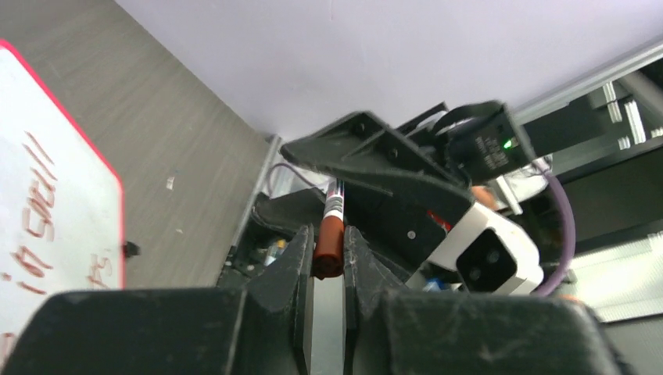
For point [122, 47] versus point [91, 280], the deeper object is point [122, 47].
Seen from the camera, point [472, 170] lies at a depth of twenty-eight centimetres.
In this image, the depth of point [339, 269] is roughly thirteen centimetres.
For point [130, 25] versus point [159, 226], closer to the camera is point [159, 226].
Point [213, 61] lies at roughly seventy-seven centimetres from the camera.
